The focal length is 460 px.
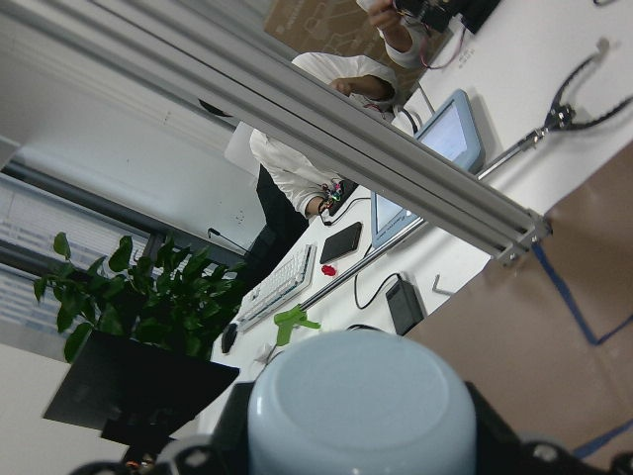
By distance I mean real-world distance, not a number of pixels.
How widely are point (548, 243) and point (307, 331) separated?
0.695 metres

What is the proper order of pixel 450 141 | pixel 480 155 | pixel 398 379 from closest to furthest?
pixel 398 379 < pixel 480 155 < pixel 450 141

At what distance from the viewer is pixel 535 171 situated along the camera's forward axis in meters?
0.670

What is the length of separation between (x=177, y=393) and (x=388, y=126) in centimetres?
82.7

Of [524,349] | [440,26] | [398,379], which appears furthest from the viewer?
[440,26]

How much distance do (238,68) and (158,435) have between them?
0.964 metres

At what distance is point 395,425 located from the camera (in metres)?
0.110

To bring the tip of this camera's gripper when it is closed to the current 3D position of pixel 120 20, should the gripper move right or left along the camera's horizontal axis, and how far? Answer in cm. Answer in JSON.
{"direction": "left", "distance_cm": 16.6}

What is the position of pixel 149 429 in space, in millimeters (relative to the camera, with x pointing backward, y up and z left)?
(-1058, -453, 400)

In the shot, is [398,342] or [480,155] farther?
[480,155]

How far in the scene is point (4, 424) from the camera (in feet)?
6.697

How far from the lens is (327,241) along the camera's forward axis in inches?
46.43

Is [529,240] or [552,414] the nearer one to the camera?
[552,414]

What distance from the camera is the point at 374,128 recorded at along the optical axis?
42.4cm

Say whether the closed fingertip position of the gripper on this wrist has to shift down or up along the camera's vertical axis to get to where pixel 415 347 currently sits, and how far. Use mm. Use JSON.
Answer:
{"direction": "up", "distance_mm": 26}

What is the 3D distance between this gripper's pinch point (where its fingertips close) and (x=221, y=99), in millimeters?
309

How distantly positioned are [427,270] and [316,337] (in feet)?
2.207

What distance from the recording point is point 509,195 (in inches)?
27.38

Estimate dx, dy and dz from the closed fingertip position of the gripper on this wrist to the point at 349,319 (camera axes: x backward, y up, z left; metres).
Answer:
(-0.785, -0.115, -0.046)

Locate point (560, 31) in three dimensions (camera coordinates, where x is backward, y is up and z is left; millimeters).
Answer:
(-742, 332, -388)

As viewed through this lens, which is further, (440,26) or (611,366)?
(440,26)

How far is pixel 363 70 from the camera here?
1.451 metres

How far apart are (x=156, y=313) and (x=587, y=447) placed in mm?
2685

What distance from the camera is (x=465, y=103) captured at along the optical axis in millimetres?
841

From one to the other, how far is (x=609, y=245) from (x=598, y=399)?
14.6 centimetres

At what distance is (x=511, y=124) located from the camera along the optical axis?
0.756 meters

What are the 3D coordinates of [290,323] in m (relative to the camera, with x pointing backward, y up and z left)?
(-0.994, -0.192, 0.069)
